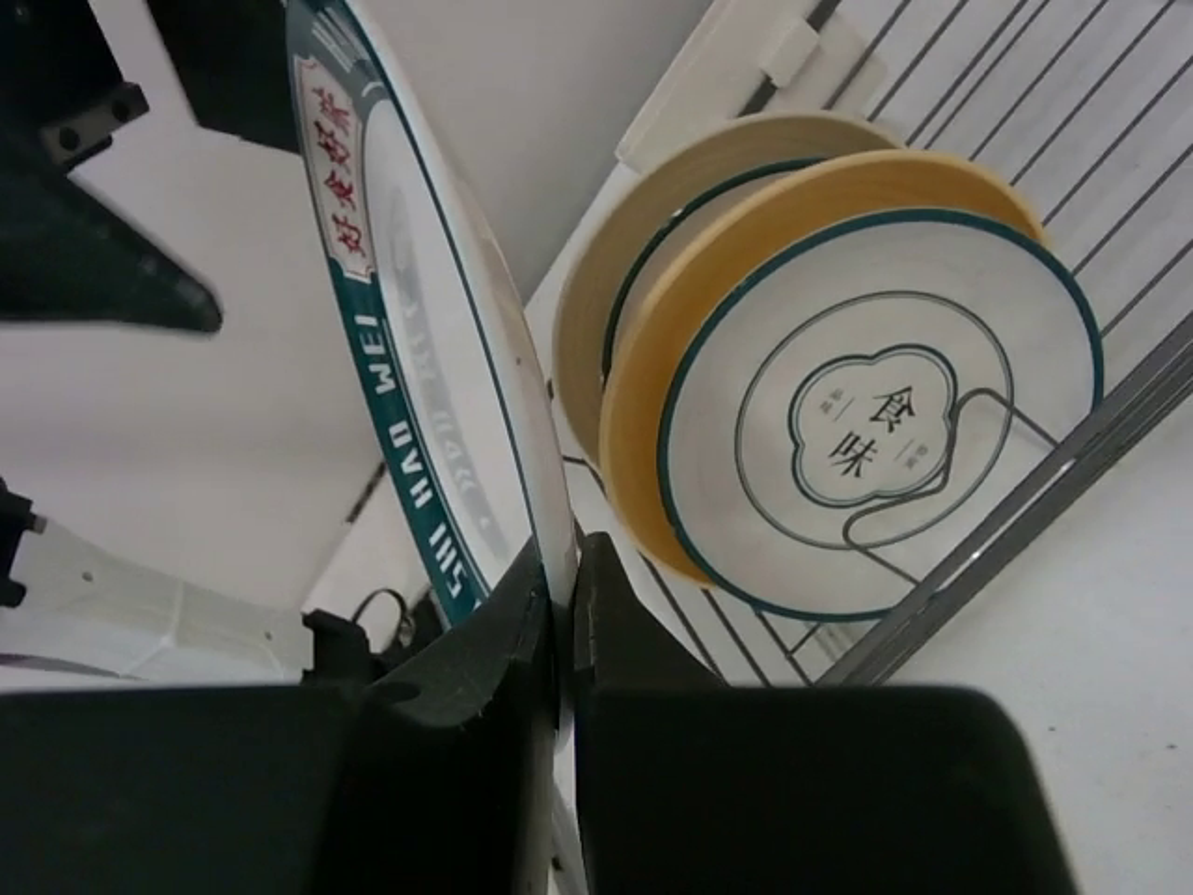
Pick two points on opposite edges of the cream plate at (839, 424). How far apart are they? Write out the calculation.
Physical size ~ 17.3 cm
Edge pixels: (697, 565), (1024, 238)
Size in pixels = sqrt((1024 - 697)**2 + (565 - 238)**2) = 462 px
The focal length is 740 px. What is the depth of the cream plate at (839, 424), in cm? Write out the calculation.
Distance from the camera = focal length * physical size / size in pixels = 740 * 17.3 / 462 = 27.7 cm
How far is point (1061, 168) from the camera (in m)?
0.362
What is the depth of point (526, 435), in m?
0.116
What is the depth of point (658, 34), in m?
0.738
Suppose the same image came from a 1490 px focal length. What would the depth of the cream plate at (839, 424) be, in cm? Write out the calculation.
Distance from the camera = focal length * physical size / size in pixels = 1490 * 17.3 / 462 = 55.8 cm
